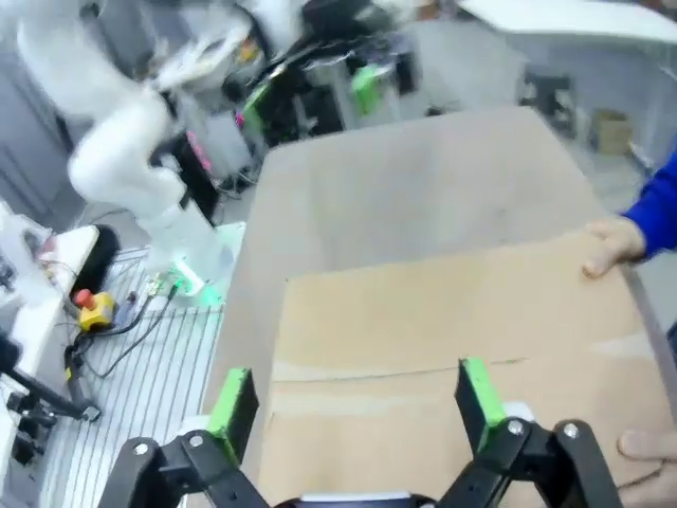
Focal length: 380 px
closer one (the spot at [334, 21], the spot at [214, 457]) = The spot at [214, 457].
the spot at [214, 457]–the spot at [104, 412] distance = 72 cm.
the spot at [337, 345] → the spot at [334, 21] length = 29 cm.
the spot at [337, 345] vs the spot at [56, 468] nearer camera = The spot at [337, 345].
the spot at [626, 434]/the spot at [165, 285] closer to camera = The spot at [626, 434].
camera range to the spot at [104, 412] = 62 cm.
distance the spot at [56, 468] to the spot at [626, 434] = 90 cm.
